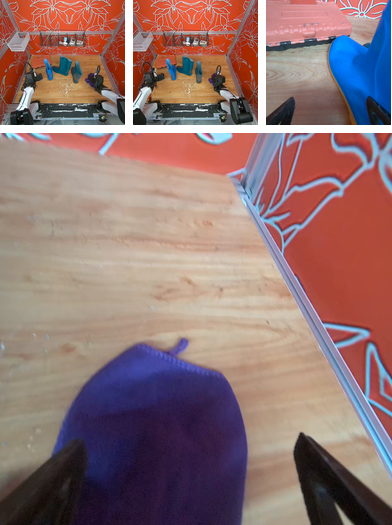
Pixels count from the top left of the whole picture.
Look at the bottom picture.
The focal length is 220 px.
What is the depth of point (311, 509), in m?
0.083
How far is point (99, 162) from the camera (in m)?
0.354
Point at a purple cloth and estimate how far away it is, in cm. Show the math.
Pixel: (156, 404)
Opposite edges: (59, 431), (245, 431)
Size in pixels = 245 − 59 = 186 px
Real size ≈ 13.7 cm
Depth = focal length × real size / size in pixels = 220 × 13.7 / 186 = 16.2 cm
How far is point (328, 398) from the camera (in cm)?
22.3
